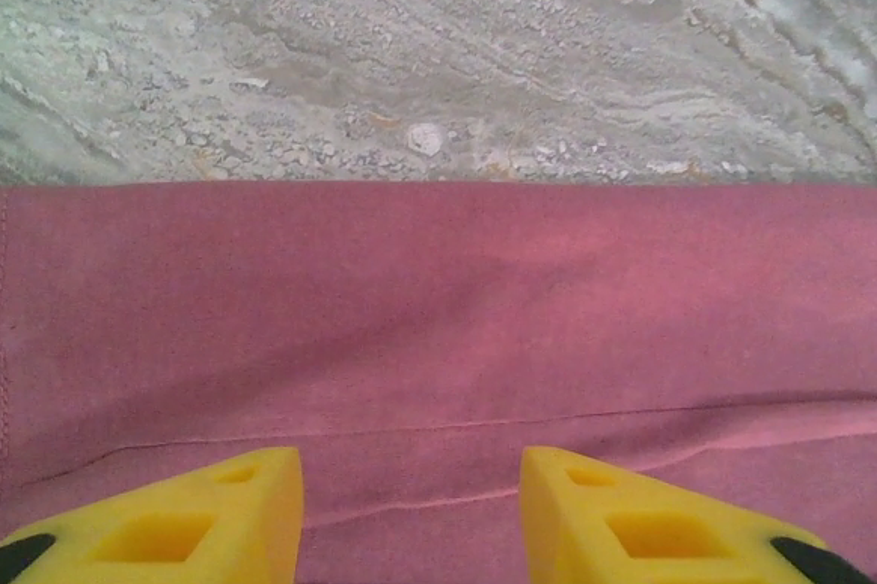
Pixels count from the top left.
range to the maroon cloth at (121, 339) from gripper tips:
103 mm
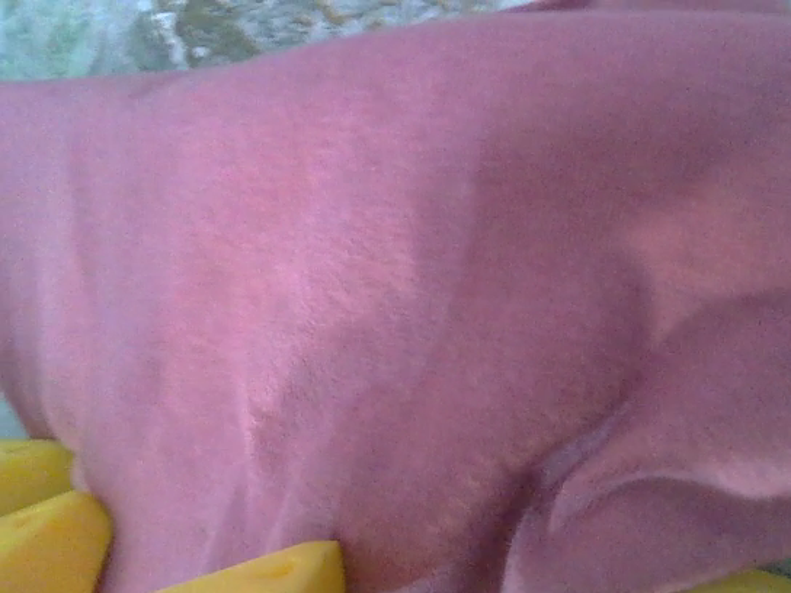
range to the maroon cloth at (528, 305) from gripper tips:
43 mm
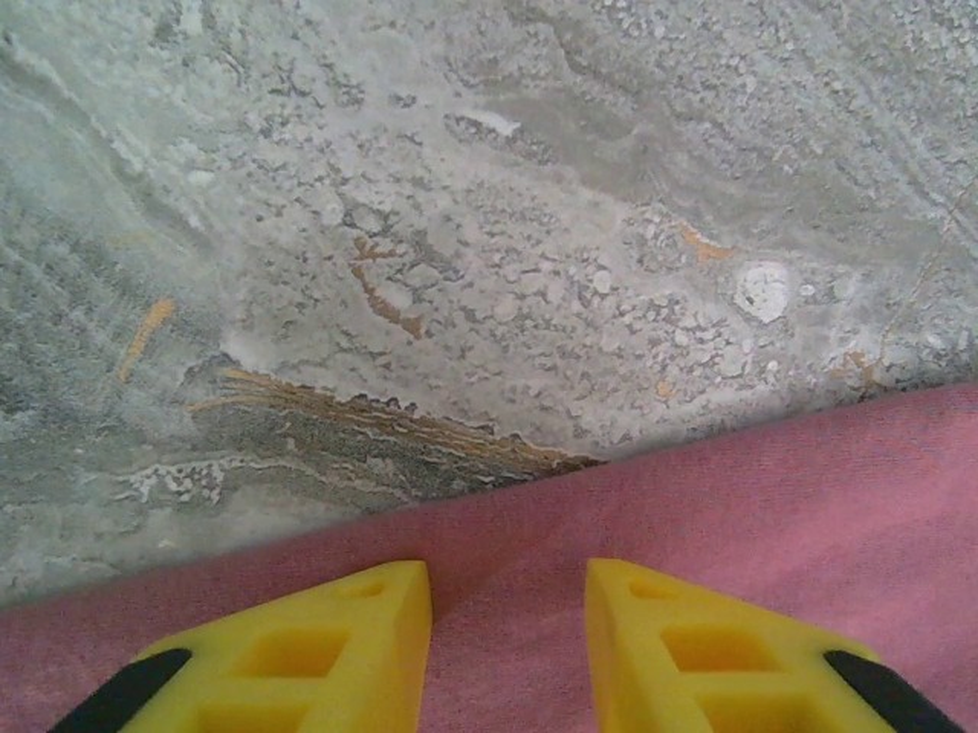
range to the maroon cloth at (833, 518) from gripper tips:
60 mm
